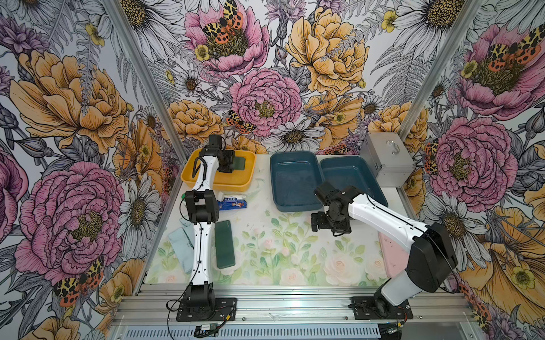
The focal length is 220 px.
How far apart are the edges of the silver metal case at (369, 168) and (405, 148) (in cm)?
19.8
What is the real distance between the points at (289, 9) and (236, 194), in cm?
76.7
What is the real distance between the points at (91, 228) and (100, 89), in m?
0.436
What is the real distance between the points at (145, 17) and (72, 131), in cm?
48.2
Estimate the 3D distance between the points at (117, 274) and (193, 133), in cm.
70.7
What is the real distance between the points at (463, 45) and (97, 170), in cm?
131.8
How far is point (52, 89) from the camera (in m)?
0.539
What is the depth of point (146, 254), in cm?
92.2
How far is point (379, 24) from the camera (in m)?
0.788
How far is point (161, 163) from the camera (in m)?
1.051
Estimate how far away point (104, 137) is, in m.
0.699
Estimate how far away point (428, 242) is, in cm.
44.4
